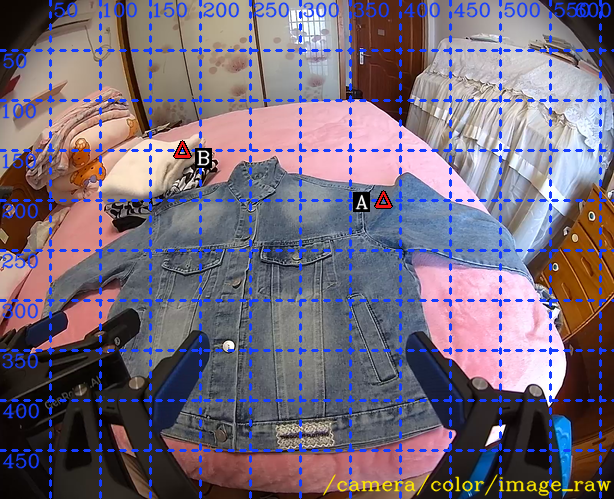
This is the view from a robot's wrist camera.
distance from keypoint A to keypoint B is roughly 54 centimetres
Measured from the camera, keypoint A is 46 centimetres away.
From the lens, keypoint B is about 52 centimetres away.
